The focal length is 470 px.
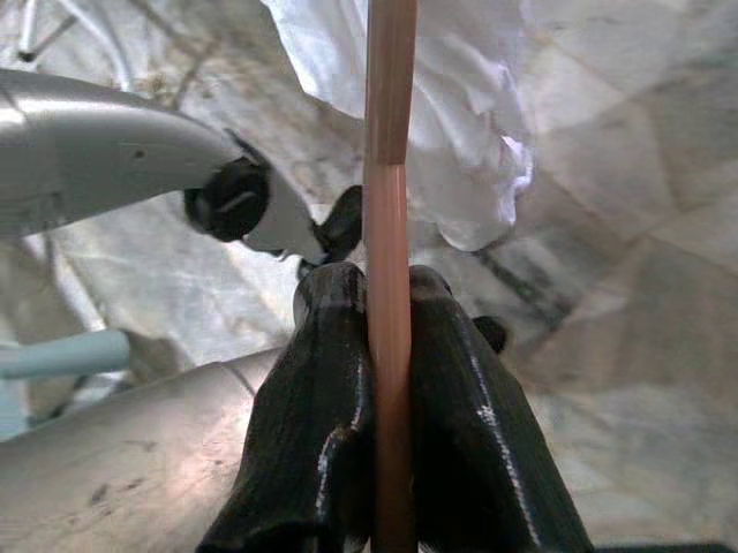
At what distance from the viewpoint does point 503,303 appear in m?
0.69

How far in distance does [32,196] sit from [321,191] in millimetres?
536

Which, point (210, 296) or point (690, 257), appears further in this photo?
point (210, 296)

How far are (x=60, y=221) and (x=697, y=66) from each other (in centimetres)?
77.2

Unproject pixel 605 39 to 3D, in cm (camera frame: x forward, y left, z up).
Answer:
(67.6, -34.4, 34.3)

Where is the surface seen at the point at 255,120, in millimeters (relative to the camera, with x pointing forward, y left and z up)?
(844, 208, 279)

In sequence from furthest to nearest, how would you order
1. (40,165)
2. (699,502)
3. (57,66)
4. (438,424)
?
(57,66)
(699,502)
(40,165)
(438,424)

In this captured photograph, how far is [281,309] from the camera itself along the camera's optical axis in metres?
0.81

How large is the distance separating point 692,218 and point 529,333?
0.26m

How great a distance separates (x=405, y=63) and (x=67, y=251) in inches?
44.79

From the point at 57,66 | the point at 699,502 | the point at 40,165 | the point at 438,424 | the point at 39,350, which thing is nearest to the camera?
the point at 438,424

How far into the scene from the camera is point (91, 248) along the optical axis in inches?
38.39

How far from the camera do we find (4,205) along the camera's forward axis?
0.26 metres

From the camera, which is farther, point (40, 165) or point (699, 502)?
point (699, 502)

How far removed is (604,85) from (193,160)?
1.952 feet

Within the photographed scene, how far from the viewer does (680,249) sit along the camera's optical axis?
624 millimetres

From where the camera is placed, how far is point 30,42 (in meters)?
1.10

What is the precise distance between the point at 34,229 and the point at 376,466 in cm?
31.5

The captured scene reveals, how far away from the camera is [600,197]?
65.9cm

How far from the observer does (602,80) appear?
0.67 metres

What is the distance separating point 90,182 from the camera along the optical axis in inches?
11.83

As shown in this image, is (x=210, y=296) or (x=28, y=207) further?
(x=210, y=296)

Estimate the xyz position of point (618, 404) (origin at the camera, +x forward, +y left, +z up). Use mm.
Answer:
(633, -338, -178)
